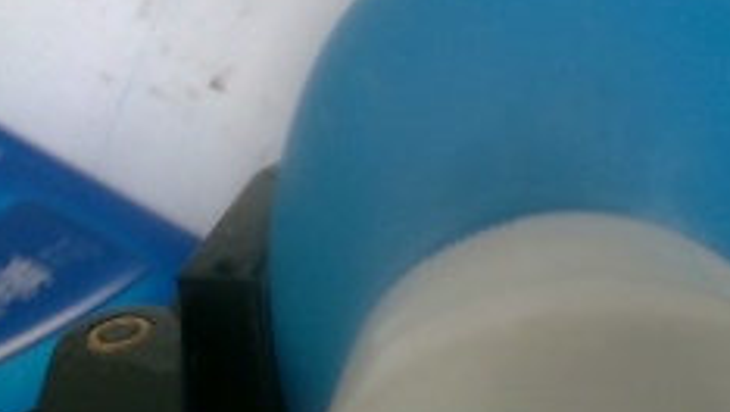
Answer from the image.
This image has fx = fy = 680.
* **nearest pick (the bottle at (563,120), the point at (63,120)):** The bottle at (563,120).
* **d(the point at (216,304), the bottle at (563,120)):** 5.2 cm.
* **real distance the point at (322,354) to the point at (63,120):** 32.5 cm.
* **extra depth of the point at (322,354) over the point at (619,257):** 2.4 cm.
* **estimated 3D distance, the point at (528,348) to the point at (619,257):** 1.5 cm.
